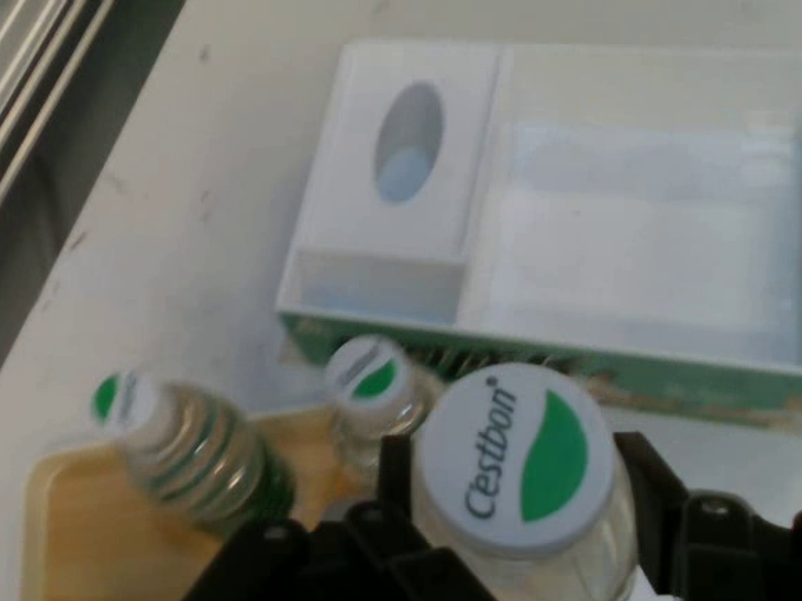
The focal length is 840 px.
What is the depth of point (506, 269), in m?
0.54
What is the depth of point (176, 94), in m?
0.68
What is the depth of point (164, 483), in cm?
37.5
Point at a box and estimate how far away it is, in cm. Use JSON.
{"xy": [582, 211], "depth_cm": 54.5}
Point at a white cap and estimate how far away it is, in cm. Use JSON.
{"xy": [517, 456], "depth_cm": 15.5}
